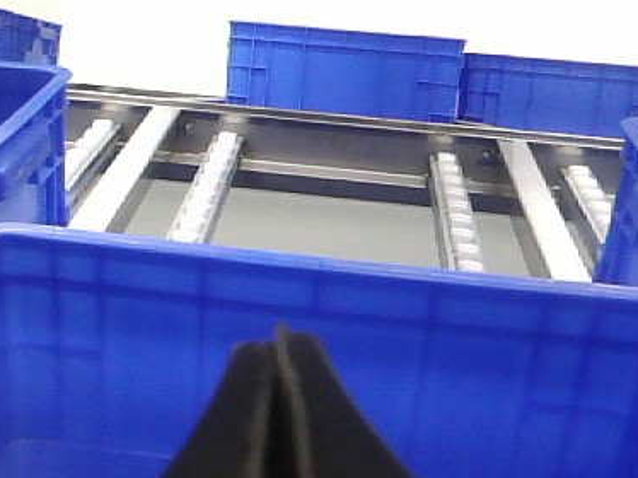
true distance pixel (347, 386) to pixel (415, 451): 6 cm.
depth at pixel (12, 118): 65 cm.
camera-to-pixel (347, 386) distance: 53 cm.
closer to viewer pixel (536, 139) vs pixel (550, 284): Pixel (550, 284).
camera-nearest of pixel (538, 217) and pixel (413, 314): Pixel (413, 314).
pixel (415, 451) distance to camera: 55 cm.
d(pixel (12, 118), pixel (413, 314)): 36 cm.
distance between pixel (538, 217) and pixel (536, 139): 22 cm.
